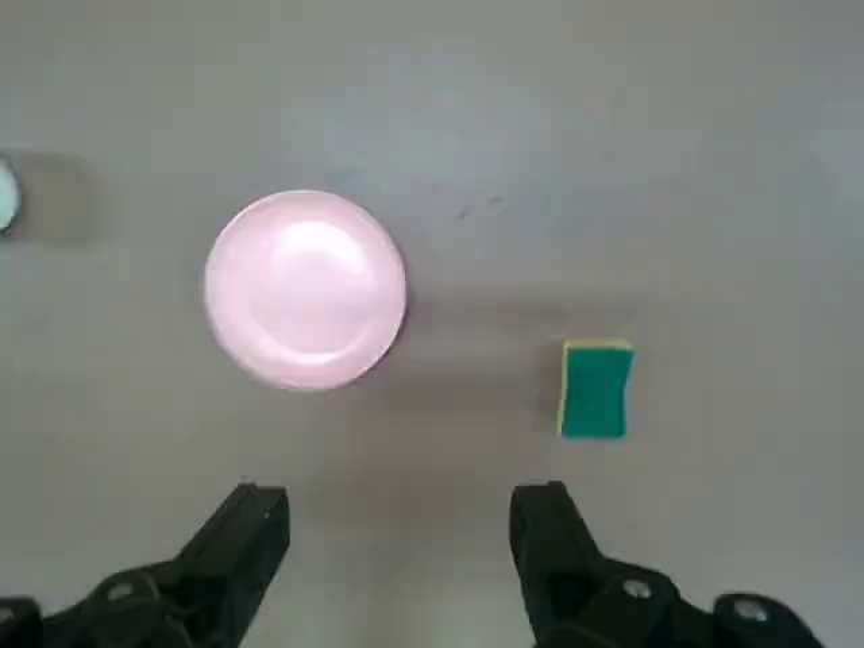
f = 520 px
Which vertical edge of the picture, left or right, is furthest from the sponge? left
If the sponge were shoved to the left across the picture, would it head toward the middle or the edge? the middle
